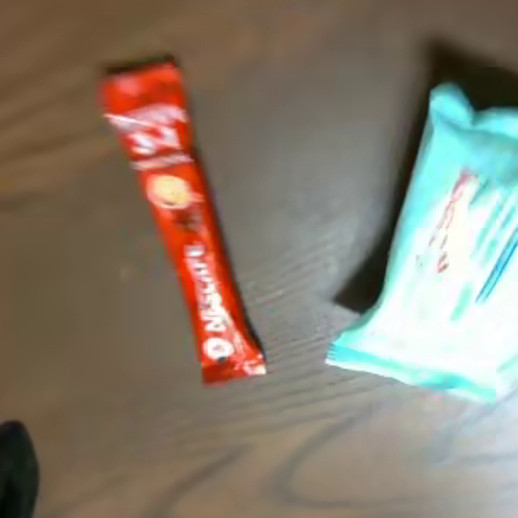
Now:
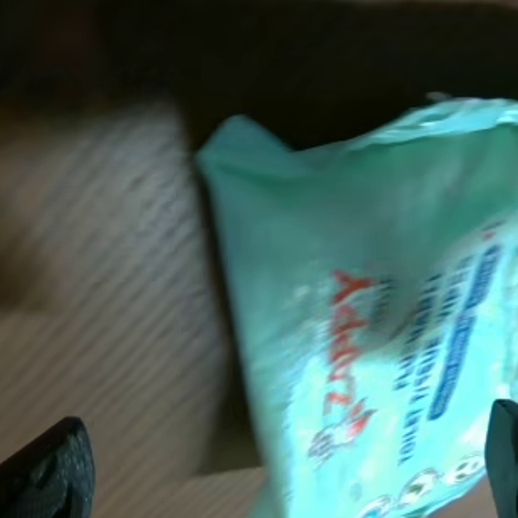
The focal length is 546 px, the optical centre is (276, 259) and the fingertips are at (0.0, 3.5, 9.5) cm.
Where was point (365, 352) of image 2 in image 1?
[461, 219]
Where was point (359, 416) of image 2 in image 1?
[442, 263]
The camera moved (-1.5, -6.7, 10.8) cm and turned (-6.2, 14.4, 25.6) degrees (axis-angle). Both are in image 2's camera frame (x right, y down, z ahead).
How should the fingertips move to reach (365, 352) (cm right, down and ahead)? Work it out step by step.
Match in image 1: (461, 219)
Lens distortion: small
With the camera's turn undone = (461, 219) rotated by (6.2, -14.4, -25.6) degrees = (277, 119)
Shift in y = 119 - 352 = -233 px
Pixels from centre = 119 - 259 = -140 px
Depth = (focal length · move down - pixels from centre · move ahead) / shift = (546 · (-6.7) - (-140) · 10.8) / (-233) = (-3658.2 - (-1512)) / (-233) = -2146.2 / (-233) = 9.2 cm
Right of the camera = (x - centre x) · depth / focal length = (365 - 276) · 9.2 / 546 = 1.5 cm
Down from the camera = (y - centre y) · depth / focal length = (352 - 259) · 9.2 / 546 = 1.6 cm
From the fingertips = (right, down, depth) - fingertips = (1.5, 1.6, 9.2) - (0.0, 3.5, 9.5) = (1.5, -1.9, -0.3) cm
Is that point where the fingertips would close? no
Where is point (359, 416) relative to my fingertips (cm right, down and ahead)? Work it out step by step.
Match in image 1: (442, 263)
Lens distortion: small
With the camera's turn undone = (442, 263) rotated by (6.2, -14.4, -25.6) degrees = (278, 166)
Shift in y = 166 - 416 = -250 px
Pixels from centre = 166 - 259 = -93 px
Depth = (focal length · move down - pixels from centre · move ahead) / shift = (546 · (-6.7) - (-93) · 10.8) / (-250) = (-3658.2 - (-1004.4)) / (-250) = -2653.8 / (-250) = 10.6 cm
Right of the camera = (x - centre x) · depth / focal length = (359 - 276) · 10.6 / 546 = 1.6 cm
Down from the camera = (y - centre y) · depth / focal length = (416 - 259) · 10.6 / 546 = 3.0 cm
From the fingertips = (right, down, depth) - fingertips = (1.6, 3.0, 10.6) - (0.0, 3.5, 9.5) = (1.6, -0.5, 1.1) cm
Is that point where the fingertips would close? maybe
